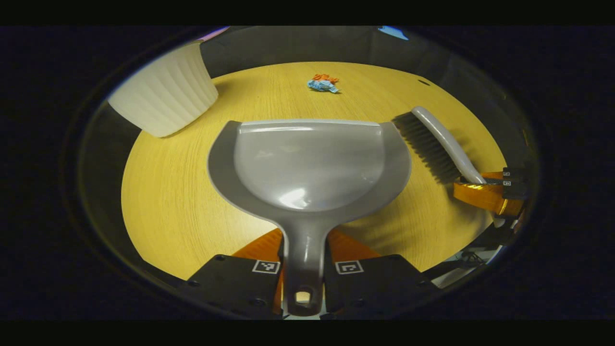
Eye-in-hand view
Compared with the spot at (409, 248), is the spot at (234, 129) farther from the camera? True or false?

True.

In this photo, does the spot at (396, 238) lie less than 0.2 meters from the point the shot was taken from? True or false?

True.

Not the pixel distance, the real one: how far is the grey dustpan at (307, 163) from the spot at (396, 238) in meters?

0.134 meters.

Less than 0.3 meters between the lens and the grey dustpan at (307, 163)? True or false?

True.

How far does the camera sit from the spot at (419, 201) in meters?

0.146 meters.

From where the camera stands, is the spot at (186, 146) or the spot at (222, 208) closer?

The spot at (222, 208).

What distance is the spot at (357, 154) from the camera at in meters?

0.167 meters.

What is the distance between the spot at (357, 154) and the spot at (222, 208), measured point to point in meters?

0.167 meters.

